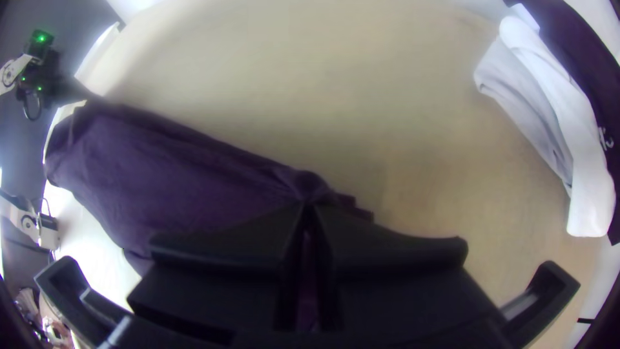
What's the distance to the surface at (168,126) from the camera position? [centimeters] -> around 20.4 cm
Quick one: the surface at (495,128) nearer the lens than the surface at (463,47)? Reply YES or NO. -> YES
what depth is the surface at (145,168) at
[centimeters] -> around 19.9 cm
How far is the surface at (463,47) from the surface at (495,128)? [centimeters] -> around 10.8 cm
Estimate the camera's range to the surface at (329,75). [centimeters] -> around 20.6 cm
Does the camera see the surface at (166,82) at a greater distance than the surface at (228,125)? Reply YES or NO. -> YES
